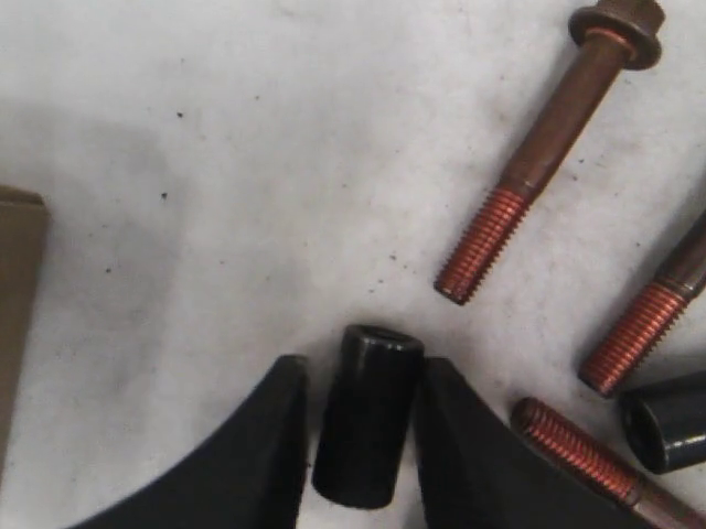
Query: How far off is the sleeve near column 366, row 413 from whoever took this picture? Round it. Answer in a sentence.
Result: Relative to the camera, the sleeve near column 366, row 413 sits at a depth of 11 cm.
Query: Say which is nearer to the lens: point column 74, row 303 or point column 586, row 496. Answer in a sentence.
Result: Between point column 74, row 303 and point column 586, row 496, the one more in the foreground is point column 586, row 496.
Query: quick q: point column 162, row 269 under 6.9 cm from the cam? Answer yes or no.
Result: no
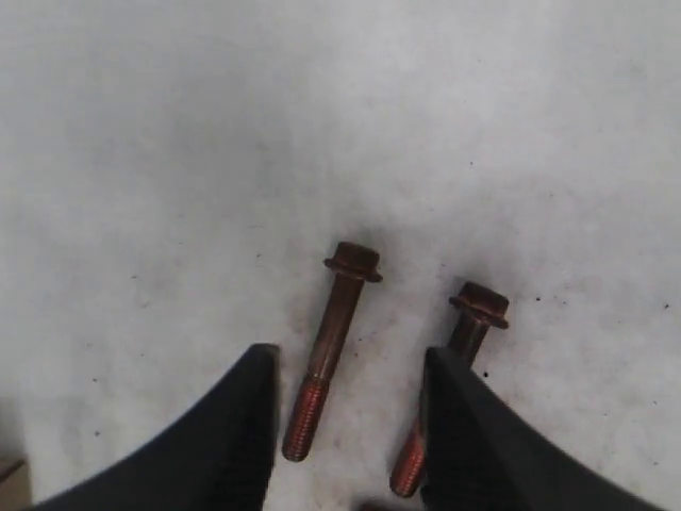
Query: How far off is point column 71, row 281 from whoever took this picture? Round it. Answer in a sentence.
Result: Relative to the camera, point column 71, row 281 sits at a depth of 18 cm.
Query: quick q: point column 242, row 155 under 7 cm from the cam? Answer yes or no.
Result: no
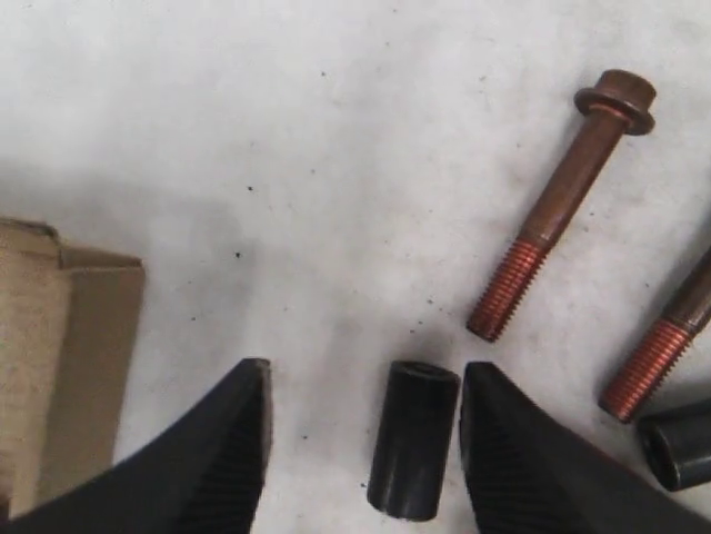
Query: How far off is the sleeve near column 413, row 439 from whoever took this picture? Round it. Answer in a sentence.
Result: Relative to the camera, the sleeve near column 413, row 439 sits at a depth of 13 cm.
Query: quick q: point column 101, row 342 under 7 cm from the cam? Answer yes or no.
Result: no
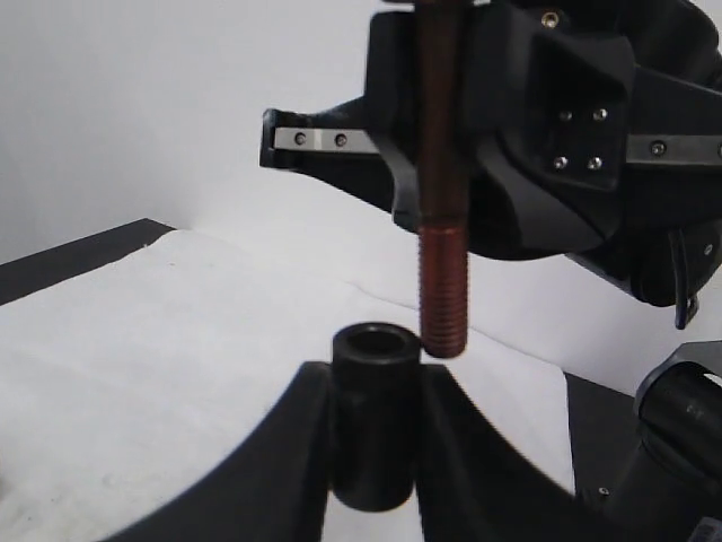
Query: How far off is point column 412, row 372 from whoever took this picture? Round it. Answer in a sentence.
Result: Relative to the camera, point column 412, row 372 sits at a depth of 10 cm.
Query: quick q: the sleeve near column 372, row 417 under 20 cm from the cam? Answer yes or no.
Result: yes
